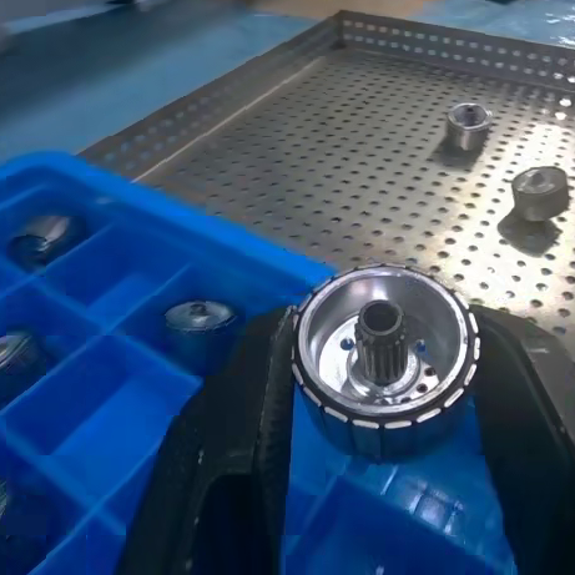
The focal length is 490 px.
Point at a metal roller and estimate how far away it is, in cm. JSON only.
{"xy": [386, 357], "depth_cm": 9.0}
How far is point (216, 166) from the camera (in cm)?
37.5
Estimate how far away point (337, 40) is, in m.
0.563
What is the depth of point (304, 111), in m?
0.444
